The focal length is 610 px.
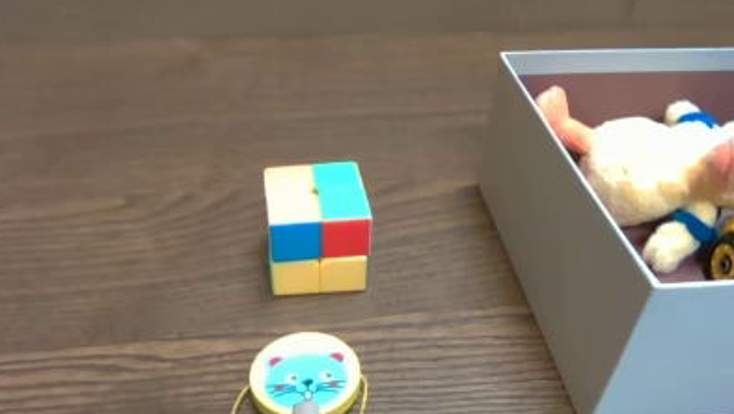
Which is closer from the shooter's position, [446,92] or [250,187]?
[250,187]

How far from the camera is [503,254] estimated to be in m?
0.350

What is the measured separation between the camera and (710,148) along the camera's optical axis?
323 millimetres

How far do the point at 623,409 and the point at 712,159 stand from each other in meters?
0.149

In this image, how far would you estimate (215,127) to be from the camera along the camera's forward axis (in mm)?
451

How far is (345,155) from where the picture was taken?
1.399 feet

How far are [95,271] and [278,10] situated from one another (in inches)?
13.02

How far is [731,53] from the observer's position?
36.1 centimetres

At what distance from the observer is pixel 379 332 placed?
301mm

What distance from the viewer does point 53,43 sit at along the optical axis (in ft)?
1.830

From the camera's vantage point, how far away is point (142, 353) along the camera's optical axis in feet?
0.941

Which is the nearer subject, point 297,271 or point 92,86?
point 297,271

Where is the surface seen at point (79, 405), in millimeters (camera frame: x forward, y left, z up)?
(262, 127, -88)

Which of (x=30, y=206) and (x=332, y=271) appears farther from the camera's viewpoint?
(x=30, y=206)

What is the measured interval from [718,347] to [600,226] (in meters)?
0.064

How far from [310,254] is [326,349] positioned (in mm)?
49

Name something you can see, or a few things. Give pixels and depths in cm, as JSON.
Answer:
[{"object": "drum", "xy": [306, 379], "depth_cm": 26.4}]

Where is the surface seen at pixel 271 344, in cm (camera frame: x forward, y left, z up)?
(28.0, 4.5, -6.4)
